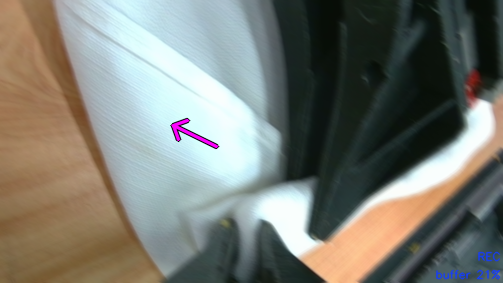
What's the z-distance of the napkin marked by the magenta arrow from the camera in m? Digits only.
0.132
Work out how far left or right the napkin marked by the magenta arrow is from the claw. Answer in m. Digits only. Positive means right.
-0.027
